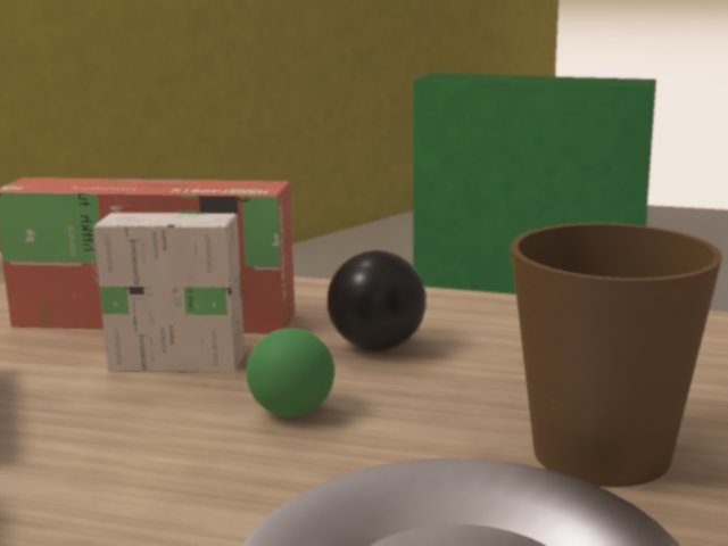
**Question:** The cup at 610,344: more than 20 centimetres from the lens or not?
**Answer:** yes

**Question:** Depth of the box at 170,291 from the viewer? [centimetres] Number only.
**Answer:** 52.3

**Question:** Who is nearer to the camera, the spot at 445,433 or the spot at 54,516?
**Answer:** spot at 54,516

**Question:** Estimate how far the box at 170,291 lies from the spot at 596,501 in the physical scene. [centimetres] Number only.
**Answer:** 25.4

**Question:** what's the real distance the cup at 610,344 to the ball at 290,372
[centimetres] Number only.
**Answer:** 15.3

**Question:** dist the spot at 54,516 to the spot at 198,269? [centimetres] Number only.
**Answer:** 16.0

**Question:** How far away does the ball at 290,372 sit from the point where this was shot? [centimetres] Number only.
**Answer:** 45.8

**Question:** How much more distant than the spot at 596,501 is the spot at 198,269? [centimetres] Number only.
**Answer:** 14.4

